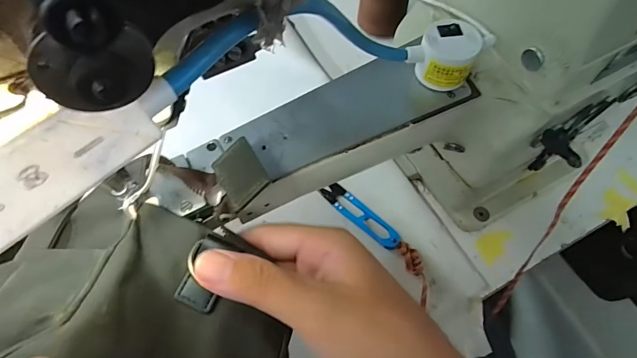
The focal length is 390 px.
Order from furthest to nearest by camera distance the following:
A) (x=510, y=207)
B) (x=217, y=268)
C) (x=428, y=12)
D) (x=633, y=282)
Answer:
1. (x=633, y=282)
2. (x=510, y=207)
3. (x=428, y=12)
4. (x=217, y=268)

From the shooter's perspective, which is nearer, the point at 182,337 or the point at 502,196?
the point at 182,337

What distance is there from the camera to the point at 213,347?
7.68 inches

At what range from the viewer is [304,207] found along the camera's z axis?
36.9 cm

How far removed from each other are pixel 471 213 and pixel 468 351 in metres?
0.12

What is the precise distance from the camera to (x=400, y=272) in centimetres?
33.9

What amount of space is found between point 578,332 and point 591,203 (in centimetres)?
26.8

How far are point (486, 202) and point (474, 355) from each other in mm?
142

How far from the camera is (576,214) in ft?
1.25

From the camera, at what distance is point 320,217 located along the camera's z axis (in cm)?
36.7

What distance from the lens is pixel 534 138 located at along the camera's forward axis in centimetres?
28.6

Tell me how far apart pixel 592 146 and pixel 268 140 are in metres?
0.36

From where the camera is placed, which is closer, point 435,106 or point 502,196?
point 435,106

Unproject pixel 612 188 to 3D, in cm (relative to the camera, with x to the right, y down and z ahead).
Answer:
(29.3, 0.9, 38.6)

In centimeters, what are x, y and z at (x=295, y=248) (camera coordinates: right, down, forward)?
(-1.3, 4.1, 22.4)

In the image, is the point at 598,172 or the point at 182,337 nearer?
the point at 182,337

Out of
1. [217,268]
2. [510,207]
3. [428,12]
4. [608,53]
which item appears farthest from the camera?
[510,207]

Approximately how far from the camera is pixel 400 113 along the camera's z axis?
0.26m

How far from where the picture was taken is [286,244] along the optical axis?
22.5cm

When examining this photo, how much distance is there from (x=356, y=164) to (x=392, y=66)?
76 millimetres

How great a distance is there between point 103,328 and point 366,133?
0.18 metres

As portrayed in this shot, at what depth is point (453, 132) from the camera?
0.31 metres

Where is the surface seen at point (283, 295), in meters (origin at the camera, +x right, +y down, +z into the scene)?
(-0.016, 0.055, 0.183)
